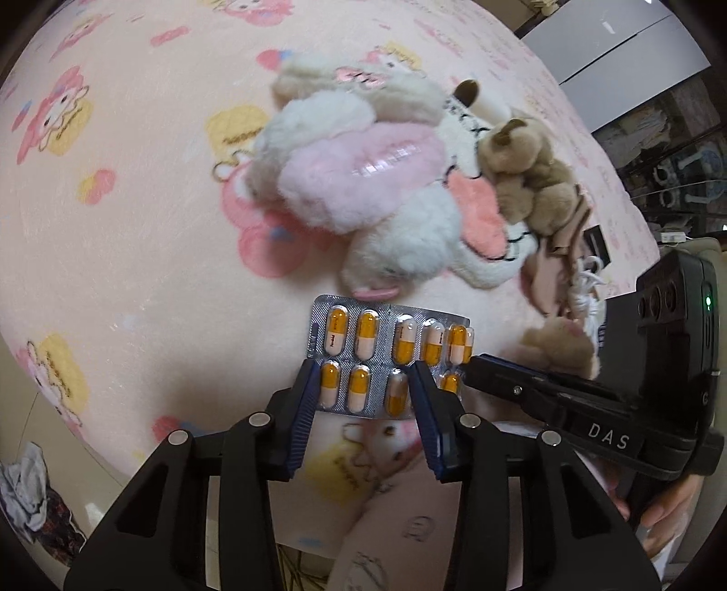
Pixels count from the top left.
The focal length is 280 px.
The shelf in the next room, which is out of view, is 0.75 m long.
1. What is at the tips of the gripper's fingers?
A blister pack of capsules
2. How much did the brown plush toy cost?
Can't tell from the photo
3. Give the depth of the pink cartoon blanket located at (136, 227) relative to the camera. No need to be exact. Write numbers in words.
one hundred millimetres
4. what depth is the brown bear located at (523, 168) at
No need to be exact. Write numbers in words.
one hundred seventy-four millimetres
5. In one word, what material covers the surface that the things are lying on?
Fabric
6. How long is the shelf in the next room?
0.75 m
